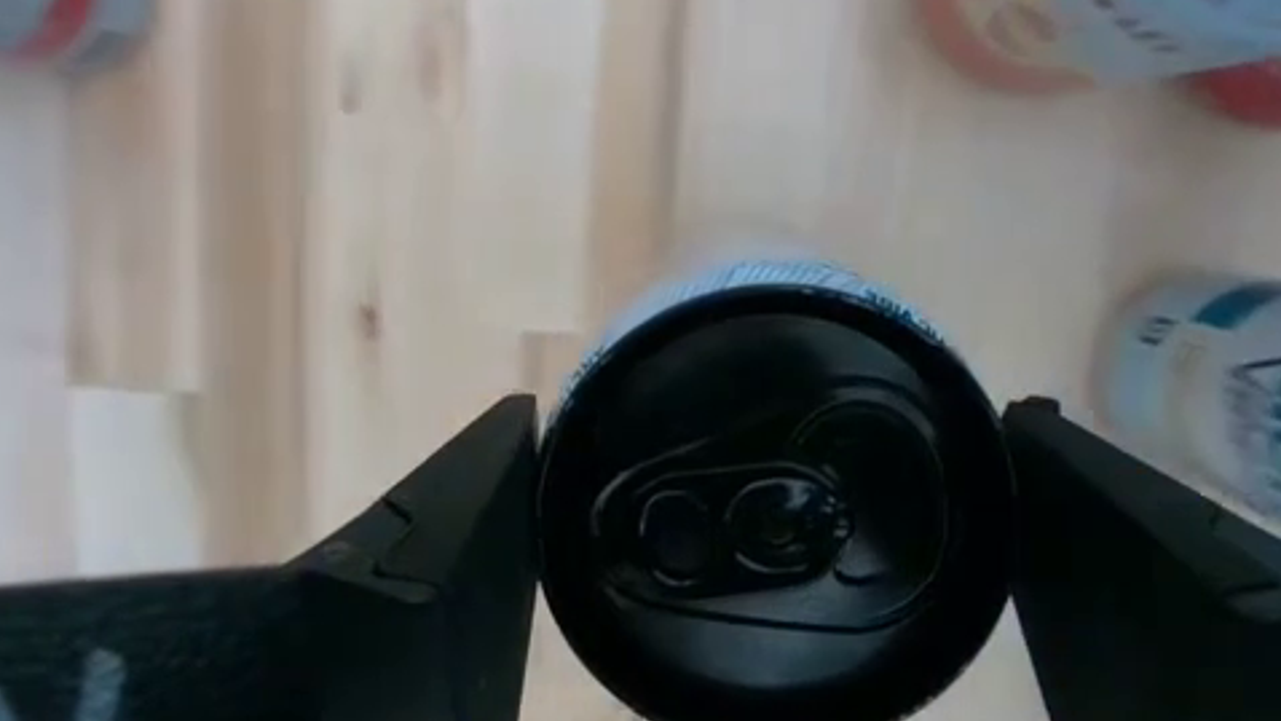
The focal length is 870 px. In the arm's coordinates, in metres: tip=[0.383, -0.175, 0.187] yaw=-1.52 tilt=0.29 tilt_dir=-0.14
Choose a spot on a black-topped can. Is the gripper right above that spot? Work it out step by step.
Black-topped can: at (773, 513)
Spot straight below the gripper: (779, 447)
Gap right in the image ≈ -0.003 m
Gap up in the image ≈ -0.004 m
Image right, in the arm's axes = (cos(yaw), sin(yaw)) = (cos(-1.52), sin(-1.52)) = (0.051, -0.999)
Image up, in the arm's axes = (-sin(yaw), cos(yaw)) = (0.999, 0.051)
Move = gap right × image right + gap up × image up = -0.003 × (0.051, -0.999) + (-0.004) × (0.999, 0.051) = (-0.004, 0.003) m
New position = tip + move = (0.383, -0.175) + (-0.004, 0.003) = (0.379, -0.172) m
Distance to move = √((-0.004)² + 0.003²) = 0.005 m
Lined up (within 0.02 m)? 0.005 < 0.02, so yes
